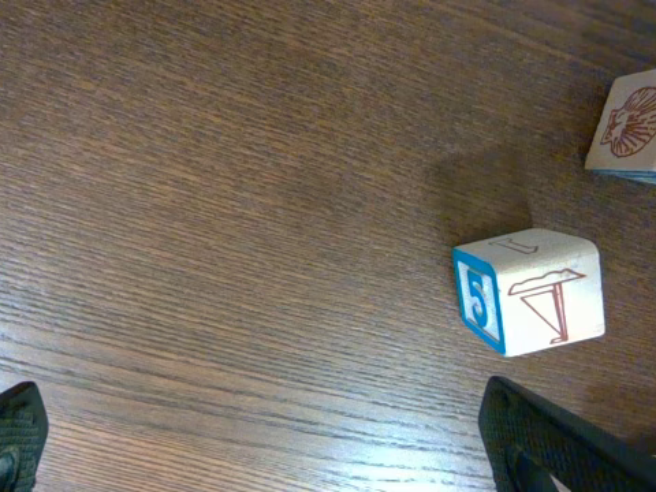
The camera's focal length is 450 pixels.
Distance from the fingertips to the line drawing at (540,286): 91 mm.
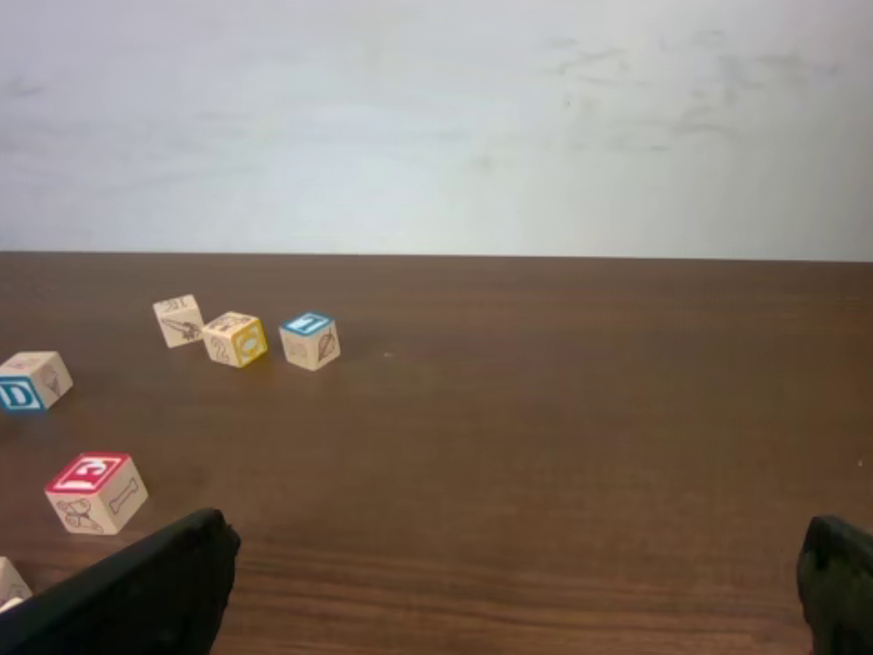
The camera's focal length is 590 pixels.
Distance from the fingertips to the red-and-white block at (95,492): 300 mm.
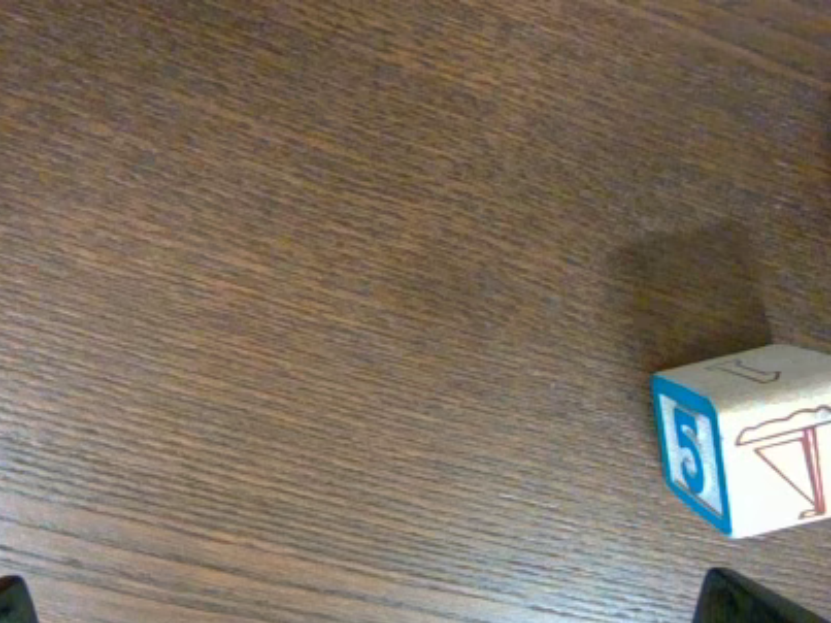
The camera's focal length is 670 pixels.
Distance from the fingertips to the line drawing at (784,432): 91 mm.
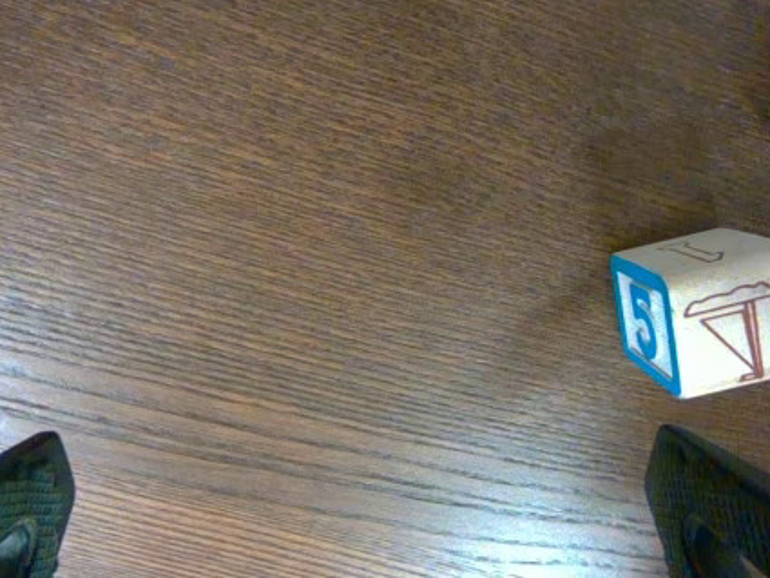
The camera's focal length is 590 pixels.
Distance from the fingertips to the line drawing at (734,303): 92 mm.
